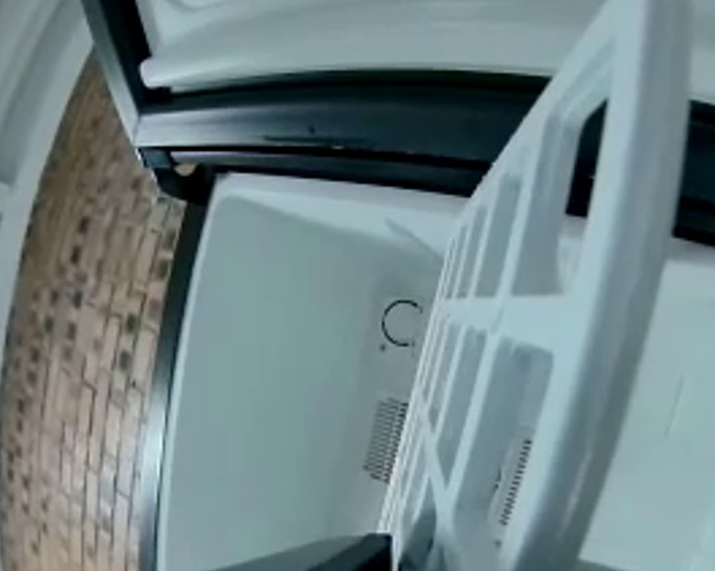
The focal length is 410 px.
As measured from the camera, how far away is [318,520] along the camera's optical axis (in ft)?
1.231

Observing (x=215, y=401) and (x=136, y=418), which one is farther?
(x=136, y=418)

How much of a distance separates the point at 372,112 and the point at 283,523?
1.125 ft

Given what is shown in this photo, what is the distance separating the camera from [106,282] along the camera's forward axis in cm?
86.8

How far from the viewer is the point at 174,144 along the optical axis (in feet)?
0.606

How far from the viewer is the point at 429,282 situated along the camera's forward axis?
38.7cm

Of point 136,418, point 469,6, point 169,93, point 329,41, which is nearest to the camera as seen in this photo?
point 469,6

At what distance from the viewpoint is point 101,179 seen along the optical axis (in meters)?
0.956

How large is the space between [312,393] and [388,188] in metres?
0.216

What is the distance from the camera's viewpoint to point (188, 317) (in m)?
0.239

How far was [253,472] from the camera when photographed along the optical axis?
0.961 ft

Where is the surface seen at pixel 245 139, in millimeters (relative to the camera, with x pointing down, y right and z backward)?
(-59, -46, -162)

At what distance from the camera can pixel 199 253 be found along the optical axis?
0.792 feet

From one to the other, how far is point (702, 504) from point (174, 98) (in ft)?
1.526

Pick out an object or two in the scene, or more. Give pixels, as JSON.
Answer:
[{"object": "shelf", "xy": [610, 309]}]

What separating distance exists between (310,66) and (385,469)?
1.189ft

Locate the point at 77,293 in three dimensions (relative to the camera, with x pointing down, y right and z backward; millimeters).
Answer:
(6, -692, -921)

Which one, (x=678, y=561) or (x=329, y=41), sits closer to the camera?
(x=329, y=41)
